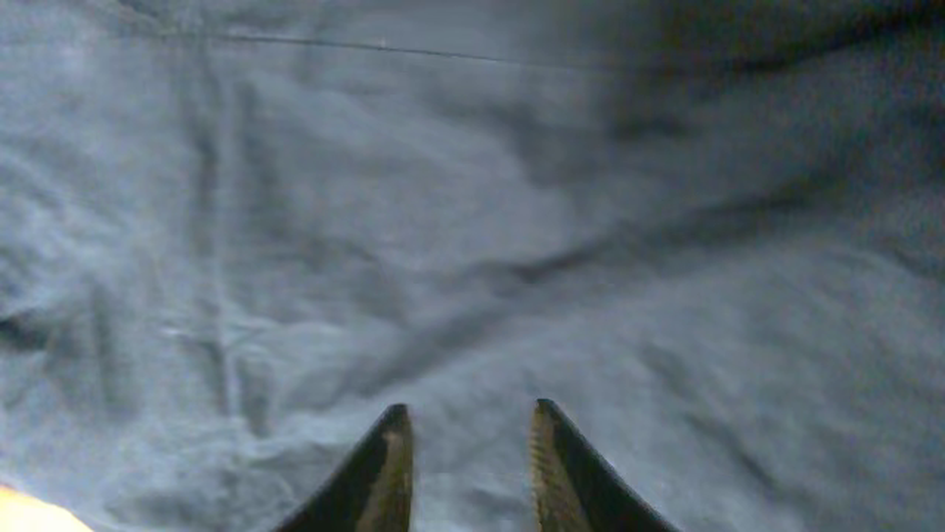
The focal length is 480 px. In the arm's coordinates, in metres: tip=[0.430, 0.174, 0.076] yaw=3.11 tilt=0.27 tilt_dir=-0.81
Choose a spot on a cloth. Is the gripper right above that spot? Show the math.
Cloth: at (458, 207)
Spot straight below the gripper: (514, 306)
Error right in the picture ≈ -0.020 m
Error up in the picture ≈ 0.035 m
Picture right, in the arm's axes = (cos(yaw), sin(yaw)) = (cos(3.11), sin(3.11)) = (-1.000, 0.032)
Picture up, in the arm's axes = (-sin(yaw), cos(yaw)) = (-0.032, -1.000)
Move = error right · picture right + error up · picture up = -0.020 · (-1.000, 0.032) + 0.035 · (-0.032, -1.000) = (0.019, -0.036) m
Target = tip + move = (0.430, 0.174) + (0.019, -0.036) = (0.449, 0.138) m
Distance to move = √(0.019² + (-0.036)²) = 0.041 m
Lined up (within 0.02 m)? 0.041 ≥ 0.02, so no
